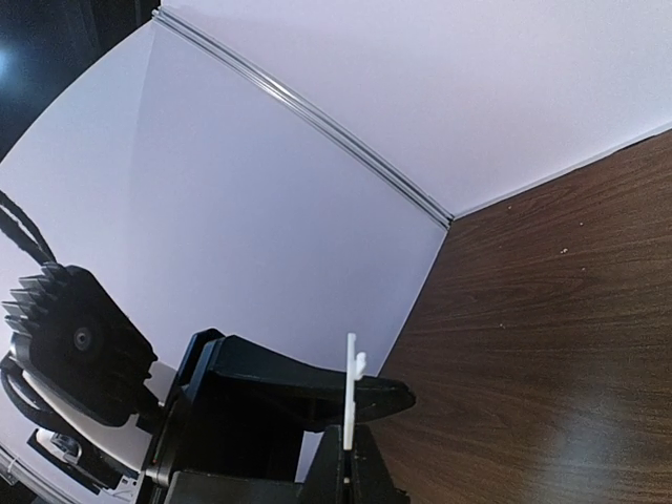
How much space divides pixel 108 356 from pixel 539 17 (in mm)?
575

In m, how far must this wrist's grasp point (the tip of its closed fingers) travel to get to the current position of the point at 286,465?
0.080

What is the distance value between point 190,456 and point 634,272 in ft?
1.443

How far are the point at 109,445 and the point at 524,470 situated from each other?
36.8 cm

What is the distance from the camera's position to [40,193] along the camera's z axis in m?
0.541

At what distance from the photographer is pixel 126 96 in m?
0.646

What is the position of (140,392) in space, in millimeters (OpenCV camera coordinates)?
(-72, 51, 106)

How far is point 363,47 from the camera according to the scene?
1.921 feet

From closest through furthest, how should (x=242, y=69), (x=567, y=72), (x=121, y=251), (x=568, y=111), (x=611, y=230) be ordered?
(x=611, y=230) → (x=567, y=72) → (x=568, y=111) → (x=121, y=251) → (x=242, y=69)

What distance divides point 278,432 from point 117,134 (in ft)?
2.393

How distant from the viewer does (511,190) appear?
0.680 m

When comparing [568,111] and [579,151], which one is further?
[579,151]

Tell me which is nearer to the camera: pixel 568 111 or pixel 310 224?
pixel 568 111

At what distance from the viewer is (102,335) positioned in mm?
94

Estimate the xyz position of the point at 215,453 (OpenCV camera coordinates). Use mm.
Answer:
(-50, 81, 121)

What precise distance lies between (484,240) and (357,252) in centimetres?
27.3

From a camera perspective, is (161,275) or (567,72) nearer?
(567,72)

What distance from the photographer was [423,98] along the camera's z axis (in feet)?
2.026

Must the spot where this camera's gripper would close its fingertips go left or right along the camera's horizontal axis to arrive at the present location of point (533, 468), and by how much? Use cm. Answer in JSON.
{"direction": "right", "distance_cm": 19.5}

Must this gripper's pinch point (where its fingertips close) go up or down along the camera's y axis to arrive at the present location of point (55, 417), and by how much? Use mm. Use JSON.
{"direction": "down", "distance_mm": 35}

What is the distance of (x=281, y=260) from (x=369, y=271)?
7.61 inches

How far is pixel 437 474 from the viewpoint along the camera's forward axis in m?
0.383

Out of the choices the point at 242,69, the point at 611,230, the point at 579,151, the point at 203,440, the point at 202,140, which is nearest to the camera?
the point at 203,440

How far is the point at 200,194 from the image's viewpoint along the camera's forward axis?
0.674 meters

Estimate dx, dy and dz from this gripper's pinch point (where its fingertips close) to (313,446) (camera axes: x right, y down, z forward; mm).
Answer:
(-56, 332, 533)

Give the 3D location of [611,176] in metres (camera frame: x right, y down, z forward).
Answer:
(0.404, -0.109, 0.418)

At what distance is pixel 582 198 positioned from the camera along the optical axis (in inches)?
18.07
